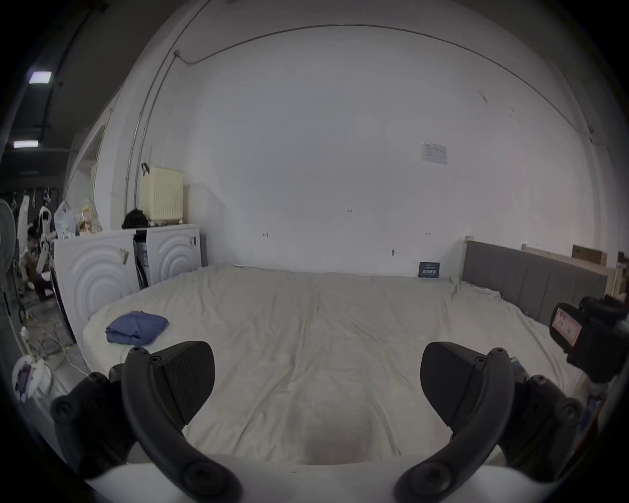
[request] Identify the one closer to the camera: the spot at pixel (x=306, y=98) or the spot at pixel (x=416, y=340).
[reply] It's the spot at pixel (x=416, y=340).
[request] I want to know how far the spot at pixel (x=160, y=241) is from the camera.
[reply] Depth: 98.5 cm.
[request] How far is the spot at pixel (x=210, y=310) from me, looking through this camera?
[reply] Close to 66.2 cm.
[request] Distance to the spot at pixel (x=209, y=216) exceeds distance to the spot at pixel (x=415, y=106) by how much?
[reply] Just about 45.8 cm.
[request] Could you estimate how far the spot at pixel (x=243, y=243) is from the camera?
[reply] 148.6 cm from the camera.
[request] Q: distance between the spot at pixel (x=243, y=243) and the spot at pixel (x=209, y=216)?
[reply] Best guess: 44.8 cm.
